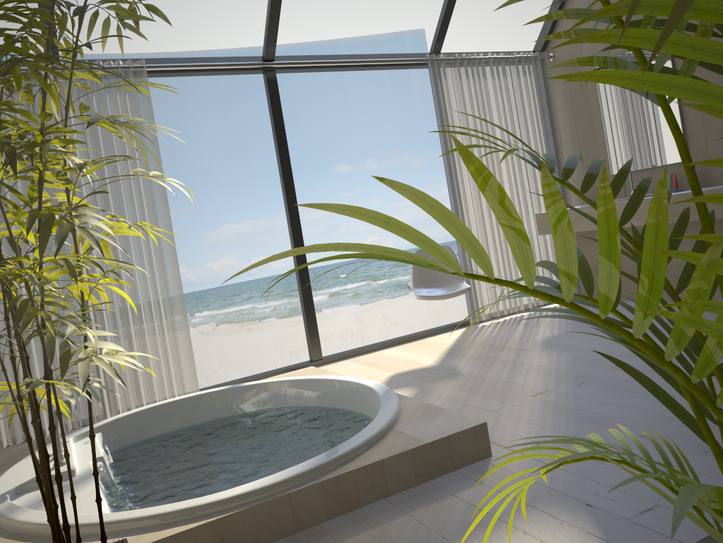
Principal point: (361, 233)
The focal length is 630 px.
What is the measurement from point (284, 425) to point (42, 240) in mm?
2089

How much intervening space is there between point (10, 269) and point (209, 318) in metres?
13.5

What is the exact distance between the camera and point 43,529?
1863 mm

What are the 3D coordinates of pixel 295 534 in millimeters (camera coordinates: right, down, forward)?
(-199, 904, 1881)

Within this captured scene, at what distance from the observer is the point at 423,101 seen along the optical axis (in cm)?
1543

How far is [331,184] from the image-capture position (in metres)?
15.0

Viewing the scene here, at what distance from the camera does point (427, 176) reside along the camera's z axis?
15420 millimetres

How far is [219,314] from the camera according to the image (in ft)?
46.6

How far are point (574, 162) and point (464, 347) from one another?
11.1 feet

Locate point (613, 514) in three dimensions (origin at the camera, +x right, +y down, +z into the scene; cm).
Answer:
(69, 76, 170)

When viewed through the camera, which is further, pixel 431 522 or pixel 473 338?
pixel 473 338

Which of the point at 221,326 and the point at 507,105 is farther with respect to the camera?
the point at 221,326

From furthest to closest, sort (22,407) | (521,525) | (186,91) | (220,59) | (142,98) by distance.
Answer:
(186,91) → (220,59) → (142,98) → (521,525) → (22,407)

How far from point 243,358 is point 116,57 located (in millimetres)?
7222

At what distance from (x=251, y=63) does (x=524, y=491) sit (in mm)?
3703

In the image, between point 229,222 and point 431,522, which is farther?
point 229,222

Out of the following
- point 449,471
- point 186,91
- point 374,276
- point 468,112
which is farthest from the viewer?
point 374,276

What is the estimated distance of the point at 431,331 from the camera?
15.4 ft

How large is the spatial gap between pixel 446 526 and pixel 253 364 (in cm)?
1310

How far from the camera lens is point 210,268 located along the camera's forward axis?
46.6 ft

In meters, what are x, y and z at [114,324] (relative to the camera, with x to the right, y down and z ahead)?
(-1.43, 0.52, 3.61)

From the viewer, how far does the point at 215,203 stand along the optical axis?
1430 cm

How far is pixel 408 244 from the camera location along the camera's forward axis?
604 inches
